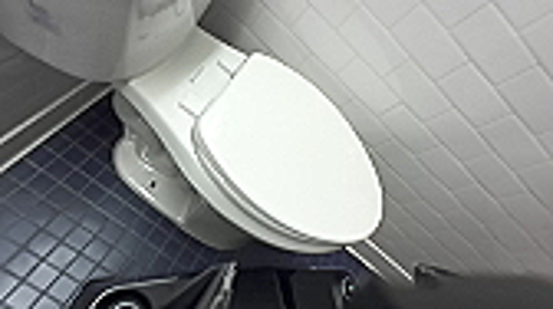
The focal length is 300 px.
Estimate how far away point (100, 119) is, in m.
0.88
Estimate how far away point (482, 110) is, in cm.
62.3
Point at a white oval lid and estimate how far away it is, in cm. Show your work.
Location: (274, 136)
Opposite edges: (226, 92), (368, 234)
Apparent size = √((368 − 226)² + (234 − 92)²) = 201 px
Physical size ≈ 39.5 cm
Distance = focal length × physical size ÷ apparent size = 300 × 39.5 ÷ 201 = 59.0 cm
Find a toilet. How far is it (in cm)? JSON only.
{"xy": [241, 156], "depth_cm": 50.2}
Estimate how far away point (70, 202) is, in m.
0.76
